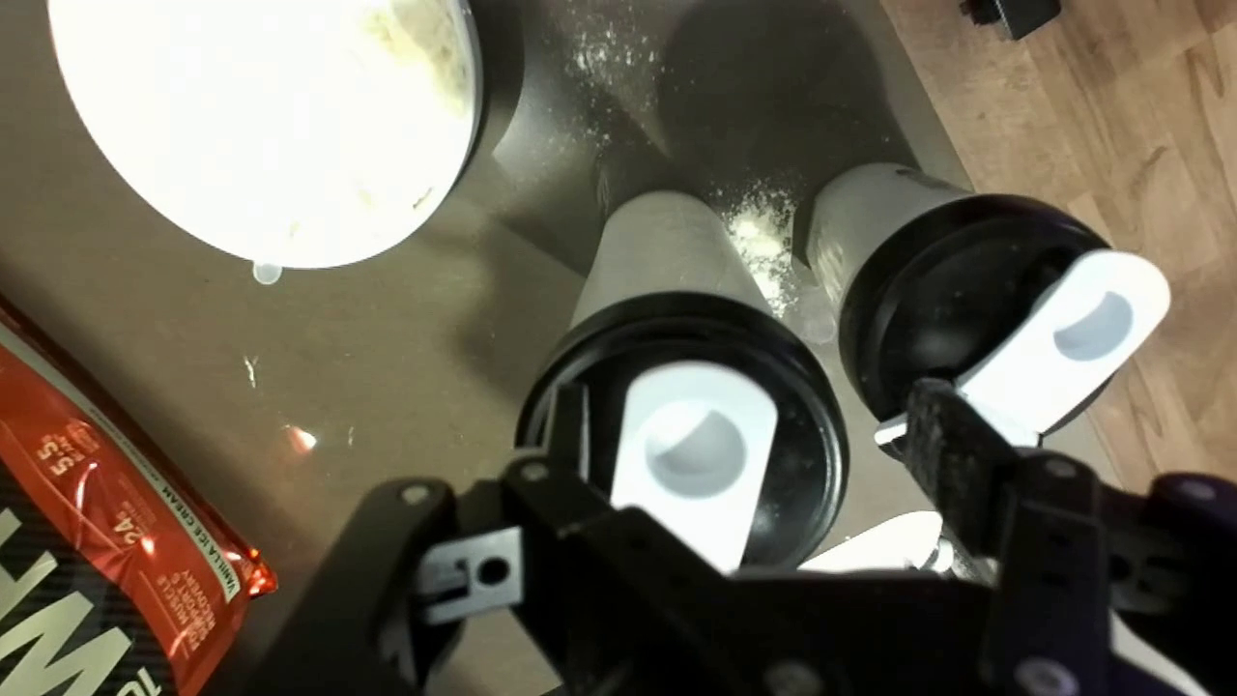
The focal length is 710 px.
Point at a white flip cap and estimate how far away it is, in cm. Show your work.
Pixel: (698, 409)
Opposite edges: (619, 442), (764, 479)
Span in the image = sqrt((764 - 619)^2 + (479 - 442)^2) = 150 px
Actual span ≈ 3.5 cm
Depth = focal length * actual span / span in the image = 710 * 3.5 / 150 = 16.6 cm
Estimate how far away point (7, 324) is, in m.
0.38
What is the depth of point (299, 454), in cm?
44.1
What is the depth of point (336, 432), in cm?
43.3
